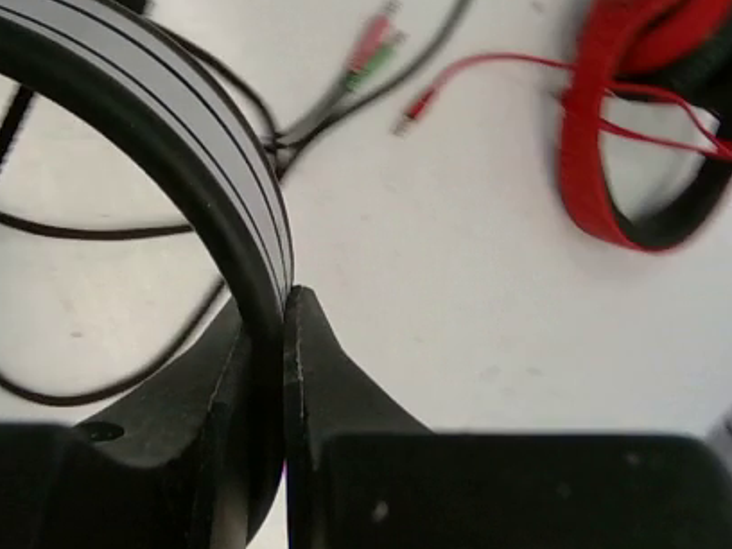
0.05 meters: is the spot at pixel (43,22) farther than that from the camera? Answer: Yep.
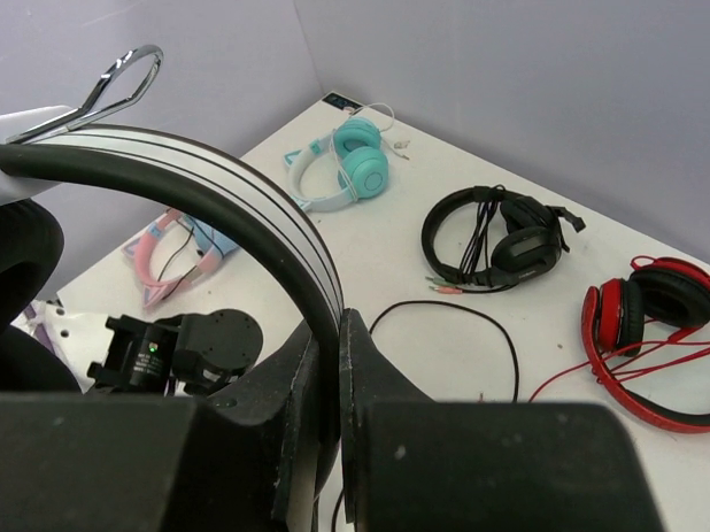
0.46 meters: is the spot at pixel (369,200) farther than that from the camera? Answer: Yep.
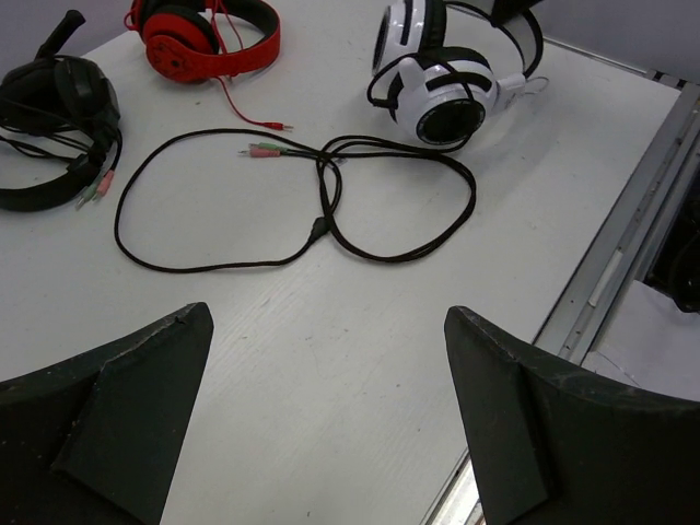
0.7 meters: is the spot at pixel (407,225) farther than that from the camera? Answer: Nope.
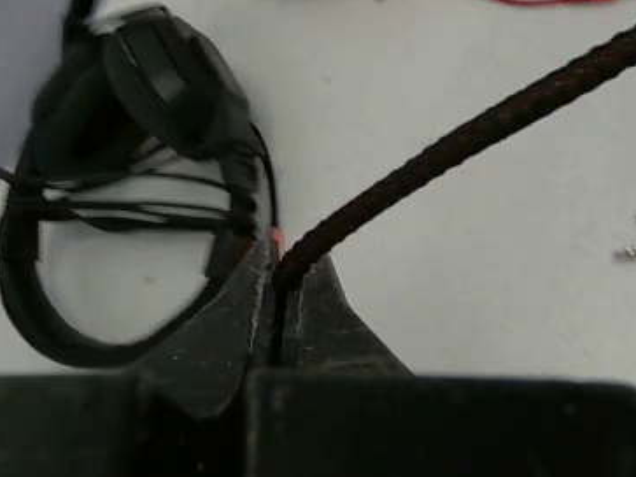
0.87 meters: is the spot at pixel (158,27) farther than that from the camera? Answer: Nope.
